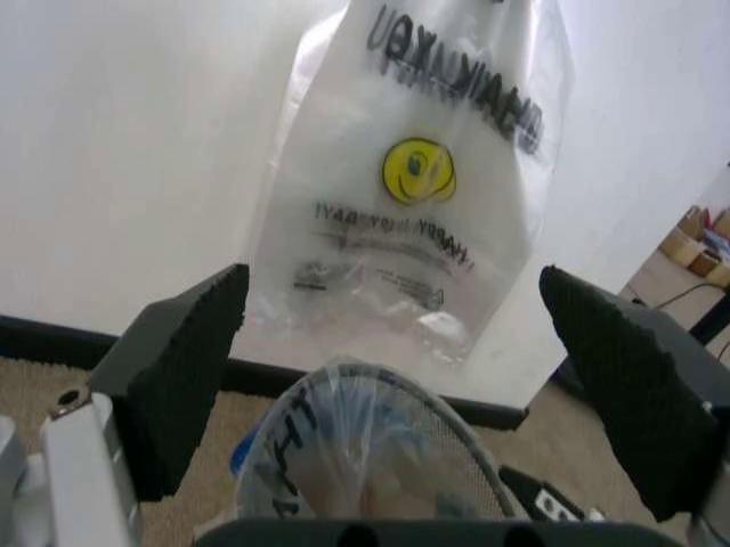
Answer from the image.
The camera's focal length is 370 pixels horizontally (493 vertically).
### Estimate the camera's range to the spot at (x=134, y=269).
439 mm.

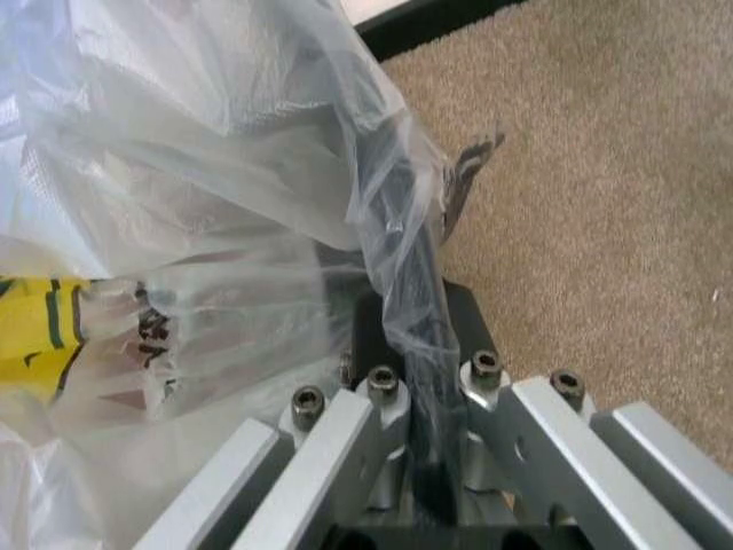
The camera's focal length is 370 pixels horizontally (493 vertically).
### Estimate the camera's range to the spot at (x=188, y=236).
137 mm.

